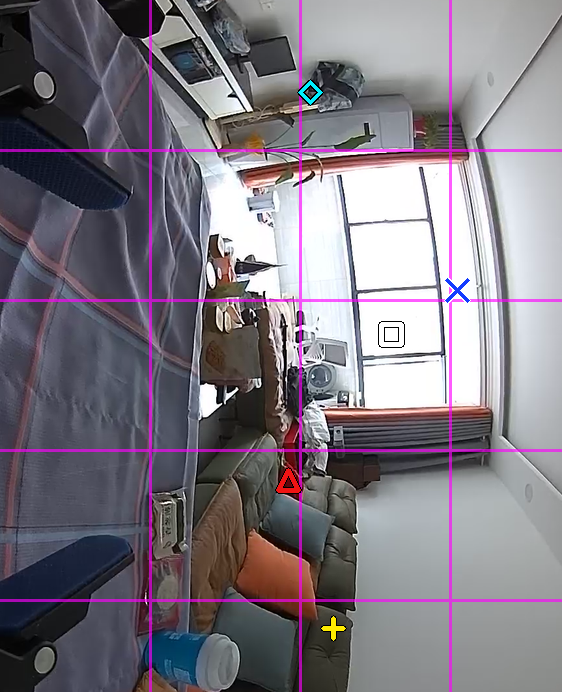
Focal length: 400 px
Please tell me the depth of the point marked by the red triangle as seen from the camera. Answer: Around 249 cm.
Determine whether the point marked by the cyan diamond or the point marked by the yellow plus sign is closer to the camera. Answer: The point marked by the yellow plus sign.
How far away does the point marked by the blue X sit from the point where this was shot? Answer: Around 439 cm.
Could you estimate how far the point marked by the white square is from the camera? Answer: Around 459 cm.
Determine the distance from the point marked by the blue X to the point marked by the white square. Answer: Around 97 cm.
